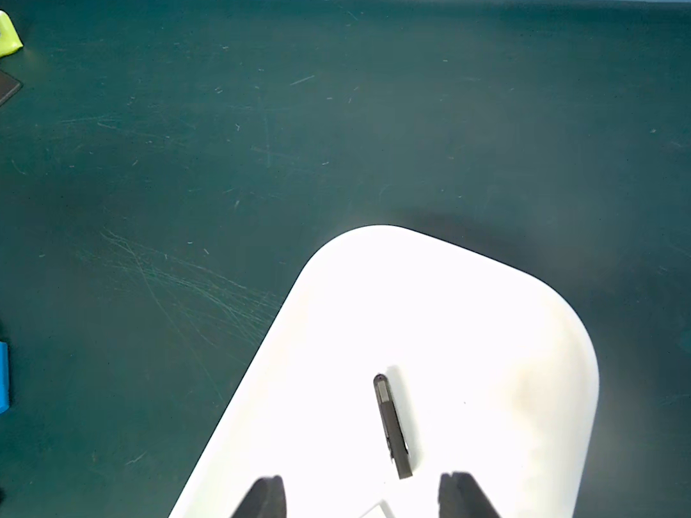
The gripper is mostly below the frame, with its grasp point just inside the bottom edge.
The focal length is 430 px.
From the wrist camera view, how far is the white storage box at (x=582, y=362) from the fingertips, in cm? About 16.6 cm.
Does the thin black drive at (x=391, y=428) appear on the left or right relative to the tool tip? The answer is right.
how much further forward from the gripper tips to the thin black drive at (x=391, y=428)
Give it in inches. 5.3 in.
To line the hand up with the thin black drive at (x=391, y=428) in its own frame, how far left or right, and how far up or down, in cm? To line the gripper up with the thin black drive at (x=391, y=428) in its own frame, it should move 2.4 cm to the right and 11.4 cm down.
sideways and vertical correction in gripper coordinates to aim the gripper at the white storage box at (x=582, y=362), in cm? You'd move 11.4 cm to the right and 4.8 cm down.
